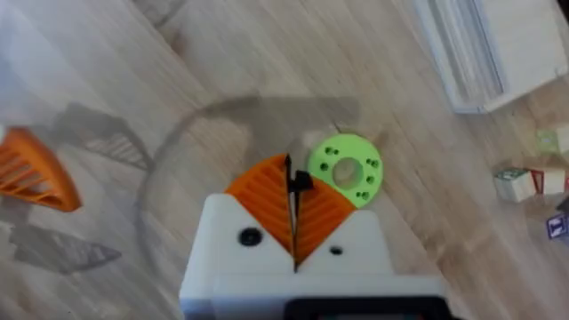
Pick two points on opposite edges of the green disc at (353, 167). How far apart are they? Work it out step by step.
Real span ≈ 8.6 cm
Opposite edges: (320, 144), (379, 186)
Span in the image = √((379 − 320)² + (186 − 144)²) = 72 px
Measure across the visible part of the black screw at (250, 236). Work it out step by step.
Real span ≈ 1.0 cm
Opposite edges: (238, 236), (261, 236)
Span in the image = 261 − 238 = 23 px
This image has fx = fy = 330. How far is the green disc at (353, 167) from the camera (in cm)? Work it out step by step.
Depth = focal length × real span / span in the image = 330 × 8.6 / 72 = 39.4 cm
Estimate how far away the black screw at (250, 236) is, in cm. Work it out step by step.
Depth = focal length × real span / span in the image = 330 × 1.0 / 23 = 14.3 cm
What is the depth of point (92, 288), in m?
0.363
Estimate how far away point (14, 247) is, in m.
0.345
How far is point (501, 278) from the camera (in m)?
0.447
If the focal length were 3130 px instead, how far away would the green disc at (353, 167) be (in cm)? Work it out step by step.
Depth = focal length × real span / span in the image = 3130 × 8.6 / 72 = 373.9 cm
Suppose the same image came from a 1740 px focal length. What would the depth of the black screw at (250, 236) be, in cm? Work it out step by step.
Depth = focal length × real span / span in the image = 1740 × 1.0 / 23 = 75.7 cm
